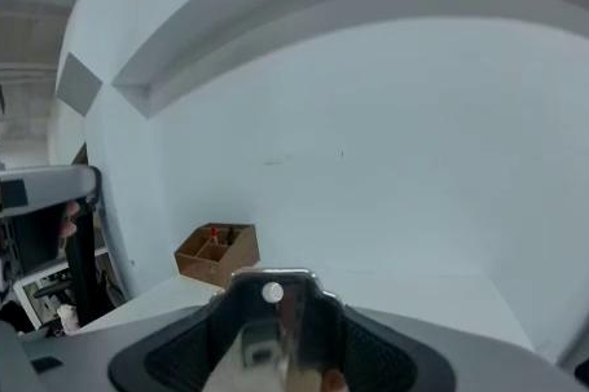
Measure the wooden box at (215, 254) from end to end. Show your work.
Physical span ≈ 24.8 cm
Endpoints: (176, 252), (259, 257)
Span in the image = √((259 − 176)² + (257 − 252)²) = 83 px
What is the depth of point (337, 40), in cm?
33.7
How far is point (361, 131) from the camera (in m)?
0.370
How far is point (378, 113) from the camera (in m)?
0.345
